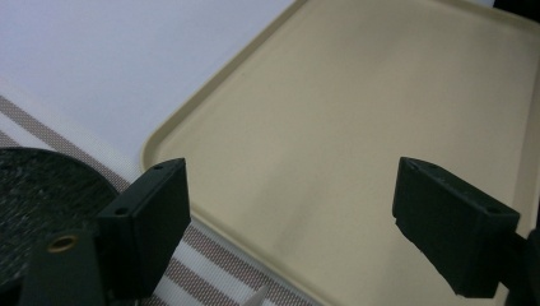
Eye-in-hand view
Checking the spot at pixel (215, 258) against the spot at pixel (426, 133), the one with less depth is the spot at pixel (215, 258).
The Euclidean distance from the spot at pixel (361, 114) to the spot at pixel (215, 258) measures 17 cm.
The z-distance from the camera to the spot at pixel (361, 114) is 25 cm.
The depth of the spot at pixel (251, 110) is 25 cm.
Relative to the camera, the spot at pixel (139, 211) sits at a depth of 7 cm.
The spot at pixel (69, 100) lies at a distance from the spot at pixel (475, 130) of about 37 cm.
